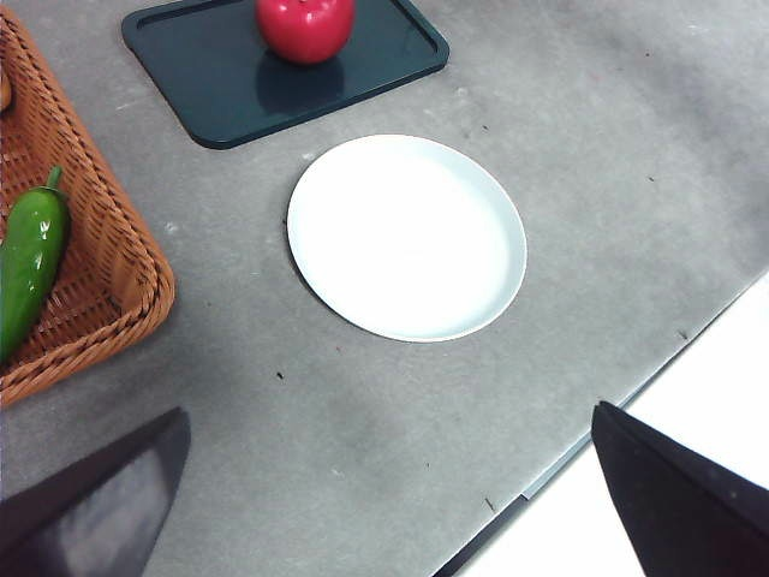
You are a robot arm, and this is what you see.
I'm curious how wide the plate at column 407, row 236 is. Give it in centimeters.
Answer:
18.6 cm wide.
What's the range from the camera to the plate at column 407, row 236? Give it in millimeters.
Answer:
About 430 mm.
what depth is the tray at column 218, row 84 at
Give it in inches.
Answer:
The tray at column 218, row 84 sits about 18.2 in away.
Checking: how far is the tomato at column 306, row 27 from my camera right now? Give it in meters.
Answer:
Close to 0.450 m.
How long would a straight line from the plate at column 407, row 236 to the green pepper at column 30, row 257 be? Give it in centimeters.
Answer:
Estimated: 25.1 cm.
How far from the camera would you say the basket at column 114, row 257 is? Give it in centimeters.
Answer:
Maybe 33.3 cm.
